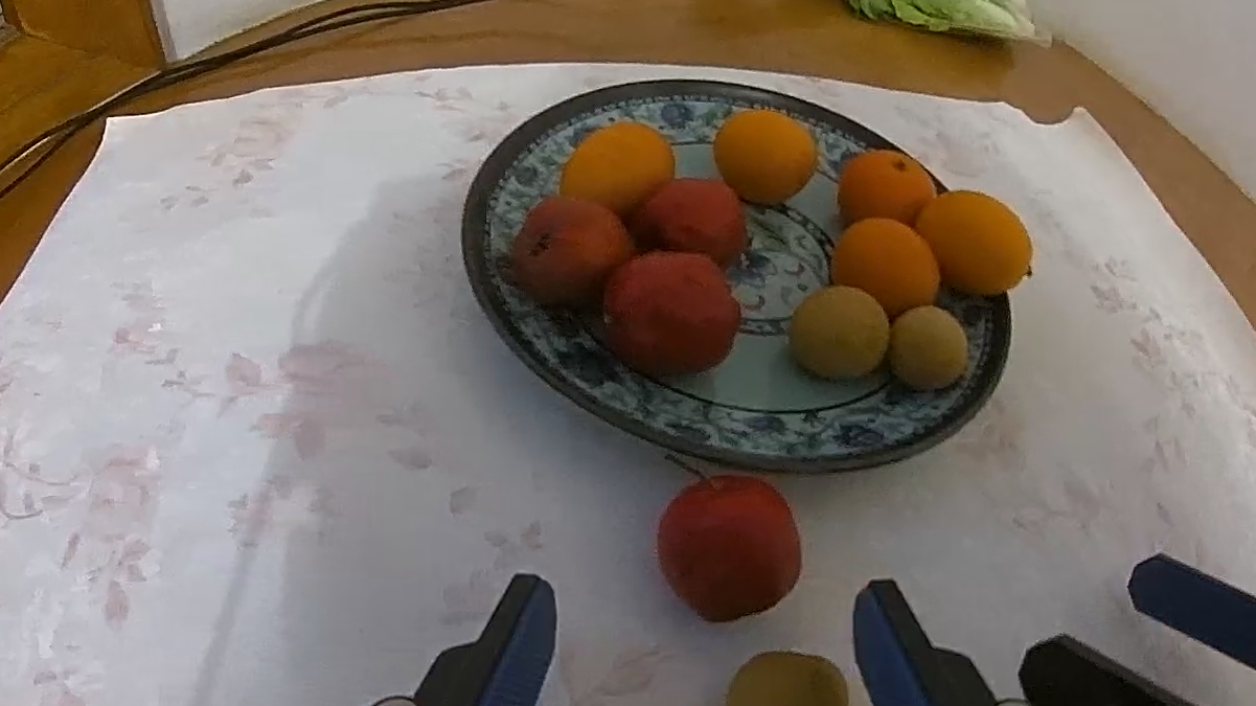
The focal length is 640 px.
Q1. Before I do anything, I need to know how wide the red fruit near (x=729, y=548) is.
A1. 29 mm

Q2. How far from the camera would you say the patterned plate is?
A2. 168 mm

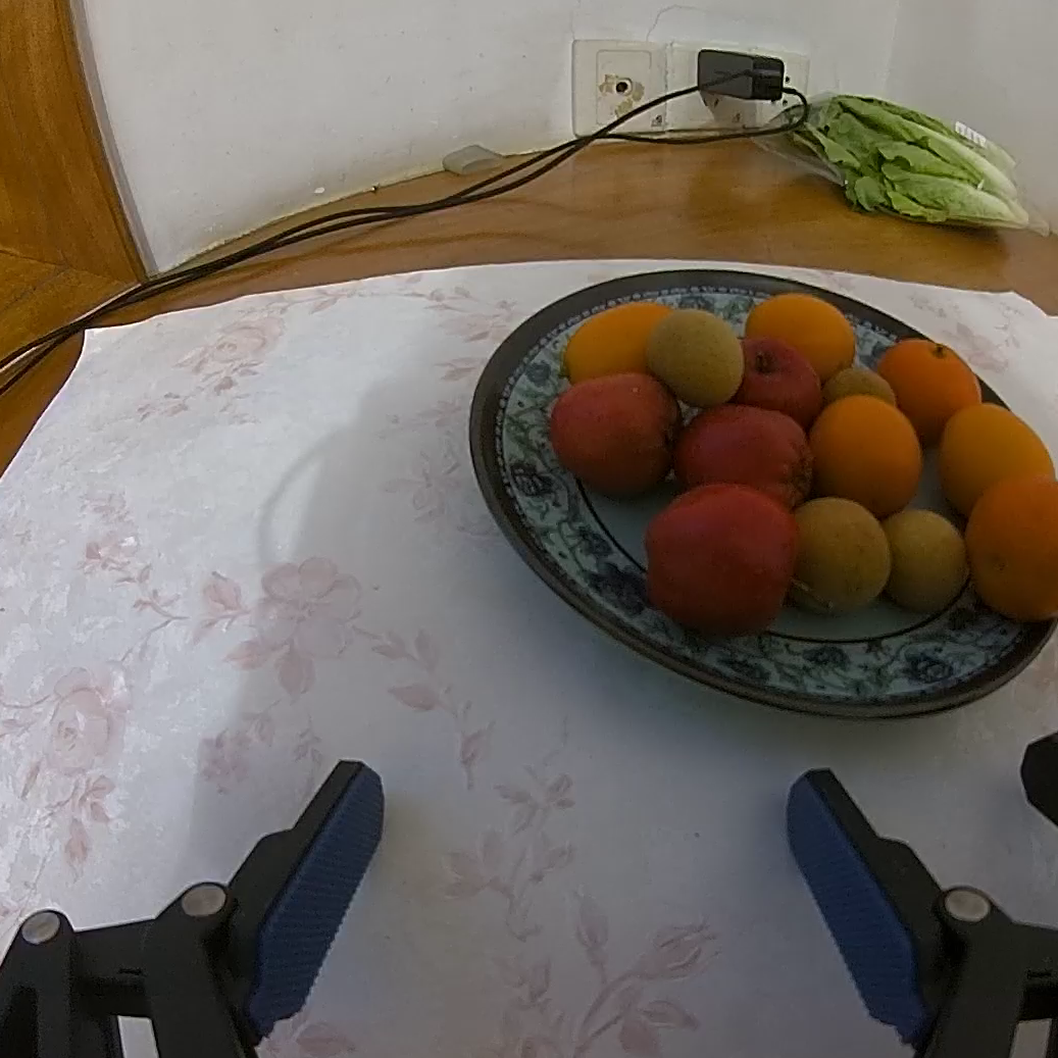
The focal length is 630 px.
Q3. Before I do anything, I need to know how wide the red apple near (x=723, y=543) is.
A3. 29 mm

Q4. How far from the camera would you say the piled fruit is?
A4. 134 mm

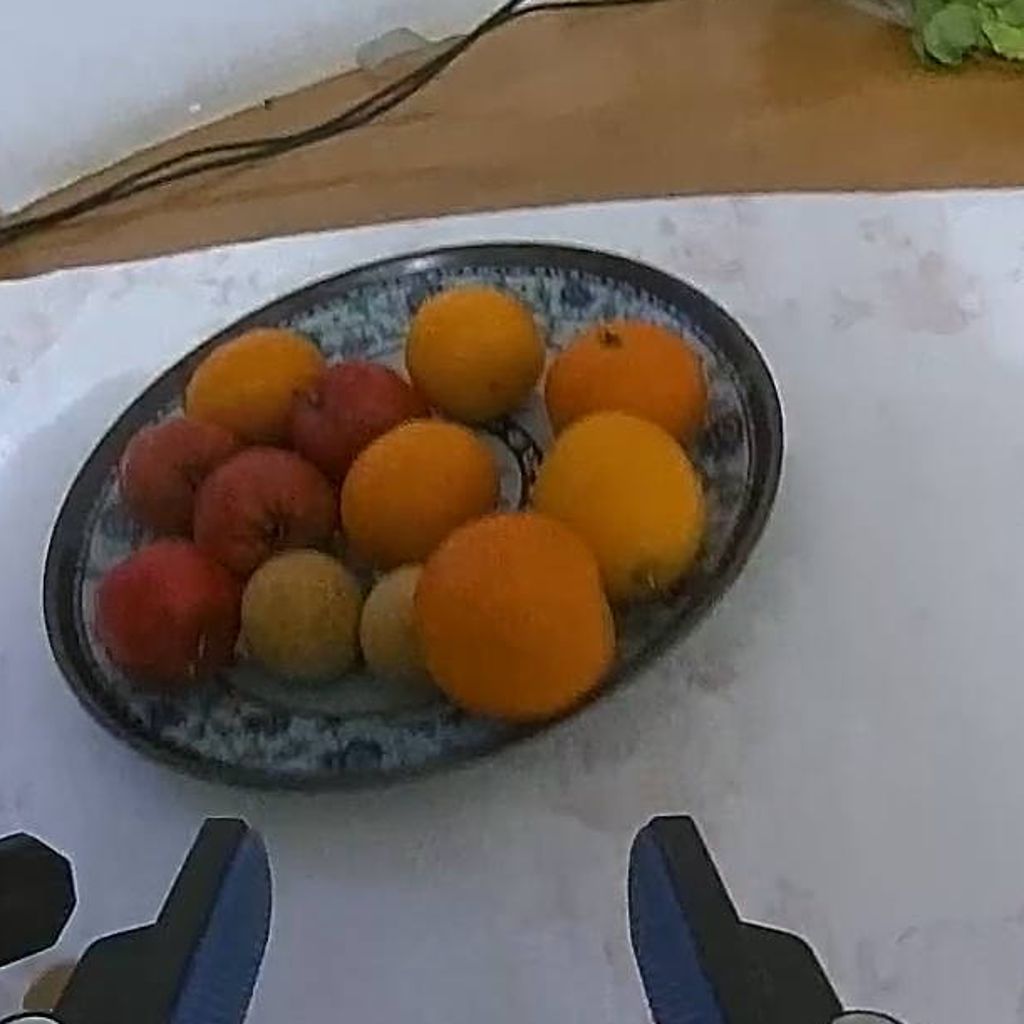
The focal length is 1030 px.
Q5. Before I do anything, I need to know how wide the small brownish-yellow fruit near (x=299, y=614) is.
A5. 24 mm

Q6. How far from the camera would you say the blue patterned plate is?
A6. 205 mm

